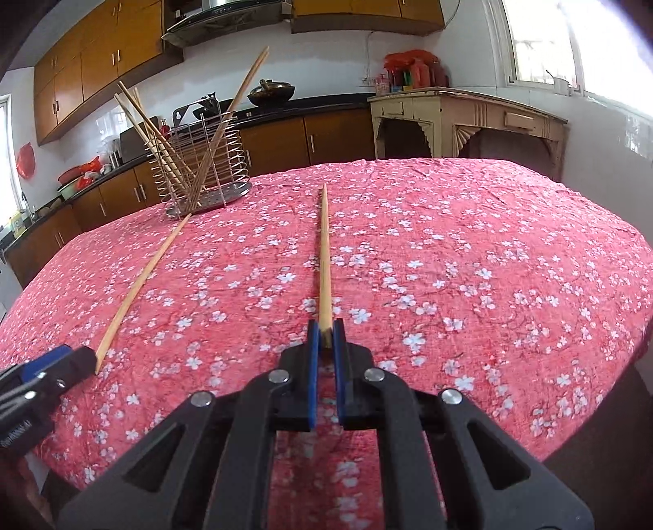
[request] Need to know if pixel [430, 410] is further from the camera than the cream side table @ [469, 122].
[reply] No.
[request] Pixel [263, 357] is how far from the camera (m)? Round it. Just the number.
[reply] 0.12
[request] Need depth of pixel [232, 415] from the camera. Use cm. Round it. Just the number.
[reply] 6
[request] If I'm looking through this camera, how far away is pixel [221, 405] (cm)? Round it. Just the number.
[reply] 6
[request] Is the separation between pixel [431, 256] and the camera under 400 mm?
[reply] Yes.
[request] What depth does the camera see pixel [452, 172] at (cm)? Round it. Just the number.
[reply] 38
